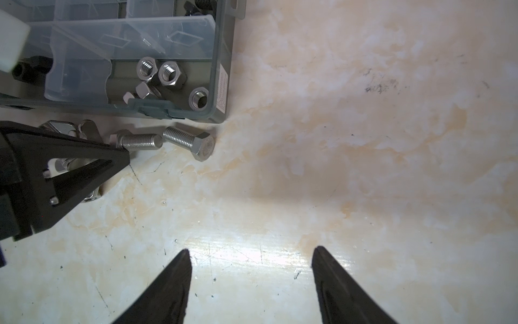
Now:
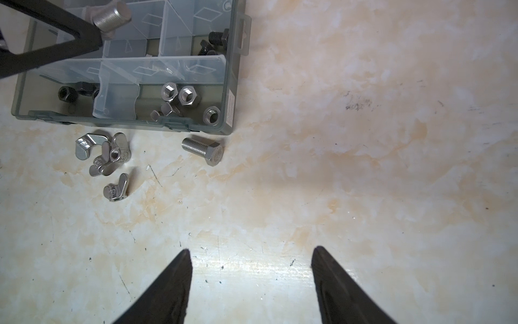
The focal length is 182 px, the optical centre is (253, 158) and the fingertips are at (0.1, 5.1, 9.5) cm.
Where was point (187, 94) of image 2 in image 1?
[169, 73]
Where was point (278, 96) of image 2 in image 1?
[282, 75]
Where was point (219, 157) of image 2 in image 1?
[209, 150]
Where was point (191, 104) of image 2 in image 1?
[174, 84]
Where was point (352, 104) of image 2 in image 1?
[373, 86]
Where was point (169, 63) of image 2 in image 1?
[145, 31]
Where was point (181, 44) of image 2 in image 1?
[159, 7]
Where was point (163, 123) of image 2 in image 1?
[136, 108]
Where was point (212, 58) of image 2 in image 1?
[196, 21]
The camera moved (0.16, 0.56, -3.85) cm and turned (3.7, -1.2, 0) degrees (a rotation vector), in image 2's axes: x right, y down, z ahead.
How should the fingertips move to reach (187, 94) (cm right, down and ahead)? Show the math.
Same point in image 1: (169, 73)
Lens distortion: small
With the camera's turn undone = (169, 73) rotated by (-3.7, 1.2, 0) degrees = (176, 88)
Disparity in x = 176 - 187 = -11 px
Pixels from centre = 176 - 253 = -77 px
Depth = (focal length × move right - pixels from centre × move ahead) / disparity = (182 × 0.16 - (-77) × (-3.85)) / (-11) = (29.12 - 296.45) / (-11) = -267.33 / (-11) = 24.3 cm
Right of the camera ≈ -8.9 cm
Down from the camera ≈ -7.8 cm
From the fingertips = (right, down, depth) - fingertips = (-8.9, -7.8, 24.3) - (0.1, 5.1, 9.5) = (-9.0, -12.9, 14.8) cm
Would the fingertips close on that exact spot? no
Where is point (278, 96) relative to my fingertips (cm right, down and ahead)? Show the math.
Same point in image 1: (282, 75)
Lens distortion: small
With the camera's turn undone = (282, 75) rotated by (-3.7, 1.2, 0) degrees = (285, 89)
Disparity in x = 285 - 278 = 7 px, too small to triangulate
Depth by eye ≈ 22.3 cm
Right of the camera ≈ 3.0 cm
Down from the camera ≈ -7.1 cm
From the fingertips = (right, down, depth) - fingertips = (3.0, -7.1, 22.3) - (0.1, 5.1, 9.5) = (2.9, -12.2, 12.8) cm
Would the fingertips close on that exact spot? no
